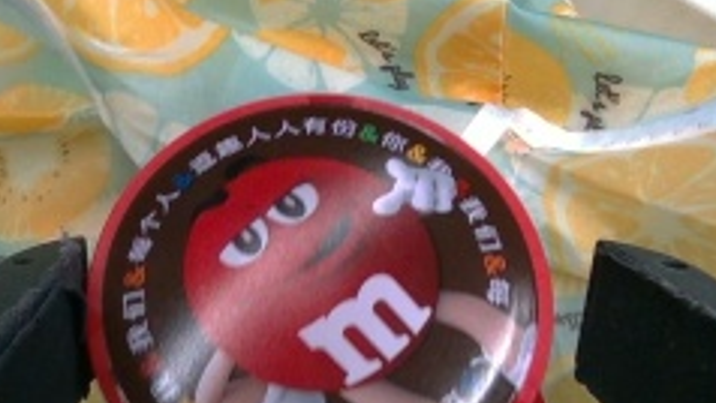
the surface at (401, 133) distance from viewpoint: 9.6 centimetres
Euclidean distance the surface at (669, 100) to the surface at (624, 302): 8.4 centimetres
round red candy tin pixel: (320, 311)
